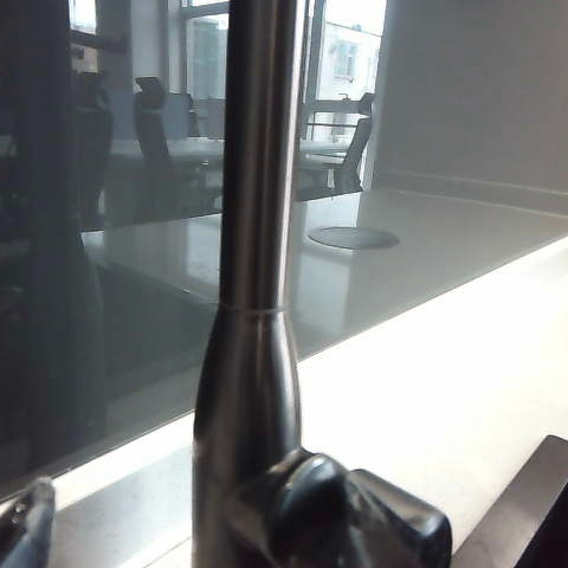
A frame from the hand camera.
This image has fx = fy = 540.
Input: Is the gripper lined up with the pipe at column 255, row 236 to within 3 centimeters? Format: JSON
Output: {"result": true}
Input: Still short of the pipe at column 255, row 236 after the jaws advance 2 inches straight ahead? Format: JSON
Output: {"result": true}
